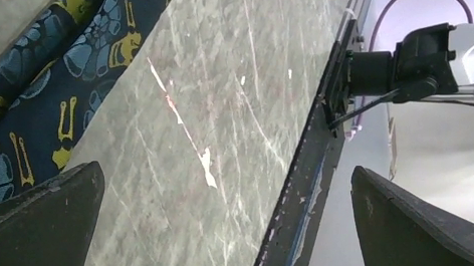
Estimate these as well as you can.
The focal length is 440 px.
Are my finger tips less than 6.3 inches off from the fabric located at (x=0, y=149)? Yes
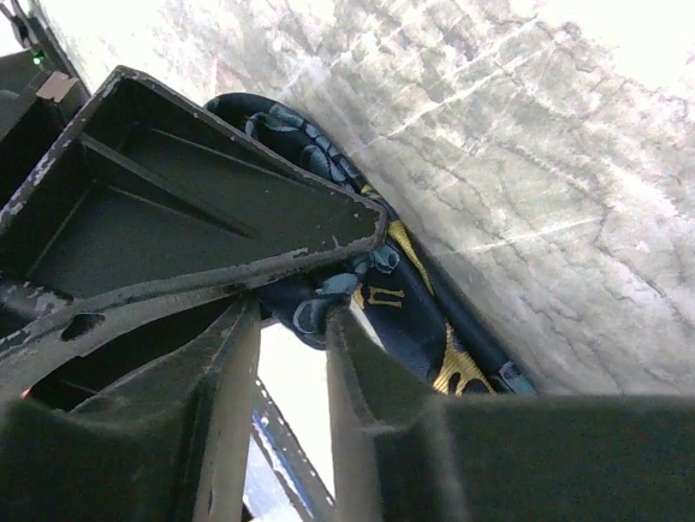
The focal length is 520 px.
Are my finger tips less than 2.9 inches off from the fabric located at (x=431, y=331)? Yes
